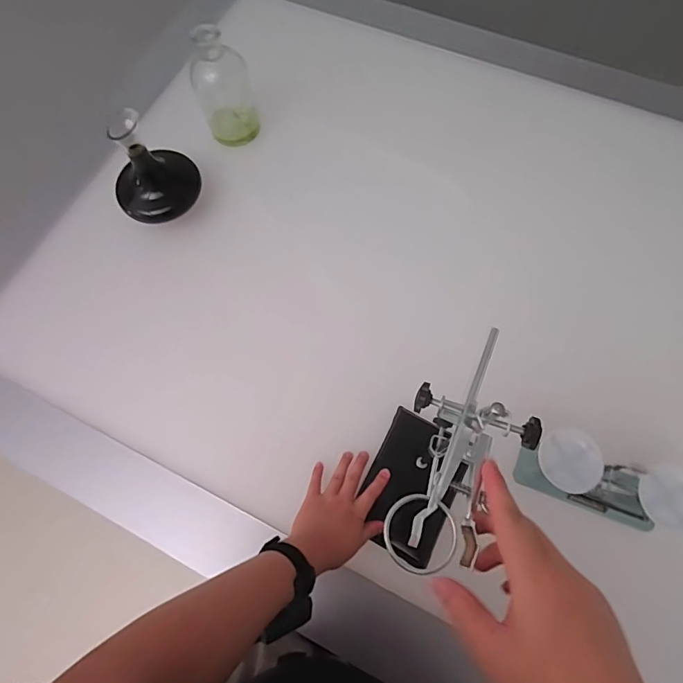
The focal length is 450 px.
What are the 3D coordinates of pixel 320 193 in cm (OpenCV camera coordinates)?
(-4.4, -30.7, 93.2)

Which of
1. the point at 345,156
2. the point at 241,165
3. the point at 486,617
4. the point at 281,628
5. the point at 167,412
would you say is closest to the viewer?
the point at 486,617

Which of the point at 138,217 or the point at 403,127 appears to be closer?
the point at 138,217

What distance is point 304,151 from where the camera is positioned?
0.932m

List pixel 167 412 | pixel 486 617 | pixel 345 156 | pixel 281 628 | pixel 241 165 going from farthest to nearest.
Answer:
pixel 345 156
pixel 241 165
pixel 167 412
pixel 281 628
pixel 486 617

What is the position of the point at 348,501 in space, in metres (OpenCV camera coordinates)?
(0.010, 0.222, 0.619)

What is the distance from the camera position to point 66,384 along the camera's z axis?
2.465 feet

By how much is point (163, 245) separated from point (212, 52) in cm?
32.8

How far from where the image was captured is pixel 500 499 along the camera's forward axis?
295mm

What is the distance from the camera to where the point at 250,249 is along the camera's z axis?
858mm

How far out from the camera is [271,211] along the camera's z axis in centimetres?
88.5

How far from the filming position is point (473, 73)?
3.136 ft

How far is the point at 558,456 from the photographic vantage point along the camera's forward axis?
1.905 feet

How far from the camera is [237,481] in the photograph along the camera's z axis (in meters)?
0.819

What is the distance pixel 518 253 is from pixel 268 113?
1.932 ft

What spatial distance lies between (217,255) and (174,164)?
0.548ft

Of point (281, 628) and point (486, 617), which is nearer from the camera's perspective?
point (486, 617)

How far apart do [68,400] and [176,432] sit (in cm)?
18.1

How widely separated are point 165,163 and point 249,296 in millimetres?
266

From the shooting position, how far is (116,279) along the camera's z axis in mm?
756

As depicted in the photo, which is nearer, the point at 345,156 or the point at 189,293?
the point at 189,293

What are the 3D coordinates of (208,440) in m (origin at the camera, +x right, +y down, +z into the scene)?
(-0.237, 0.177, 0.799)

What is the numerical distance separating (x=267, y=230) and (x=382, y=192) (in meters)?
0.272
